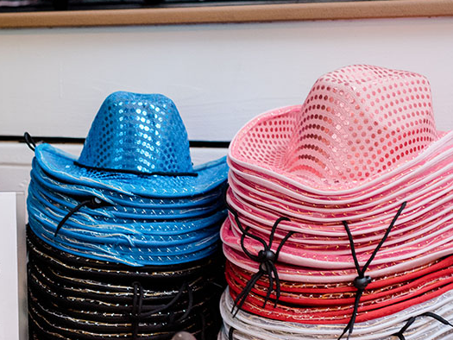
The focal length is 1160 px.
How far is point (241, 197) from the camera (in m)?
1.429
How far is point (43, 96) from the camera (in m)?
1.937
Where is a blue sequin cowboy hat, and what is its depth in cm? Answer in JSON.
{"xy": [135, 152], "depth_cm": 152.5}
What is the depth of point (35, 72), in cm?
192.9
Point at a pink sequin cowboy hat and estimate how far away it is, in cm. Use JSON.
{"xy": [351, 134], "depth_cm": 139.8}
